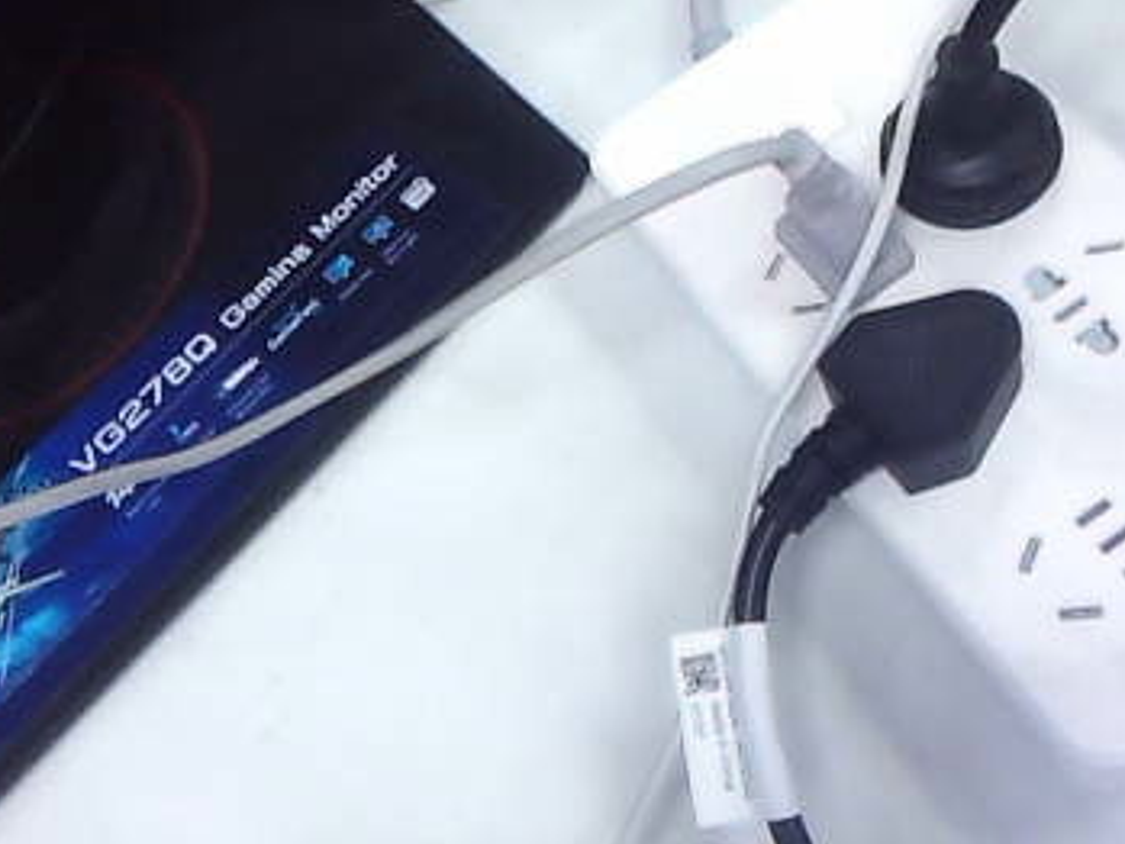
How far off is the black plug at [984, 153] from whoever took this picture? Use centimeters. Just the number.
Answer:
31.1
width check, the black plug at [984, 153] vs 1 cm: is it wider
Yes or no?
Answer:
yes
